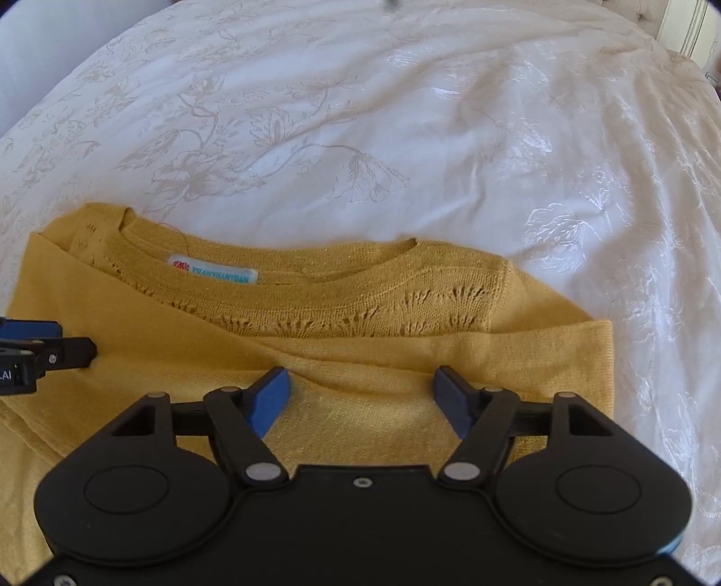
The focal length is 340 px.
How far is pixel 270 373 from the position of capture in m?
0.119

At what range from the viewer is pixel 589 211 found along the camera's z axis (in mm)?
193

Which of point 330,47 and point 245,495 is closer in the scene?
point 245,495

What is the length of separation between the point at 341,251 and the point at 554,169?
0.569ft

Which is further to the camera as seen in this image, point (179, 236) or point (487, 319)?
point (179, 236)

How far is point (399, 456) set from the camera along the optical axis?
13.0 cm

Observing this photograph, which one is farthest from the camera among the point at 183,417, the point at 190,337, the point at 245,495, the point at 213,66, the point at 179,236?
the point at 213,66

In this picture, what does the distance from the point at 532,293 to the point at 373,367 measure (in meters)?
0.089

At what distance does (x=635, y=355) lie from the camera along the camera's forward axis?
0.470 feet

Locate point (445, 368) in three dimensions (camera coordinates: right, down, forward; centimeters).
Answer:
(3.5, 3.0, 13.8)

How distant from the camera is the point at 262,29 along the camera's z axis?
0.360 metres

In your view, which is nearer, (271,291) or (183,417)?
(183,417)

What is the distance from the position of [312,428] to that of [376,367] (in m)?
0.039

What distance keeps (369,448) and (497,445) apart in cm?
8.0

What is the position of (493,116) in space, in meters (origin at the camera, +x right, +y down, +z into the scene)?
(0.105, -0.148, 0.231)

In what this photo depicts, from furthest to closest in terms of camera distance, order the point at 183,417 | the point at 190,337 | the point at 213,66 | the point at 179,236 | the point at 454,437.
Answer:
the point at 213,66, the point at 179,236, the point at 190,337, the point at 454,437, the point at 183,417

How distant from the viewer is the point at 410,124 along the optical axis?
0.224m

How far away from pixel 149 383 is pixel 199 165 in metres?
0.159

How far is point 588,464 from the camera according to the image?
5.0 centimetres

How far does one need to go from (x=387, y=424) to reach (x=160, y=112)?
351mm

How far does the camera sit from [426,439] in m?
0.132

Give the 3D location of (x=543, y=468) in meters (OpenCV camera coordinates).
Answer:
(0.035, 0.033, 0.053)

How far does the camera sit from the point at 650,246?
0.182m
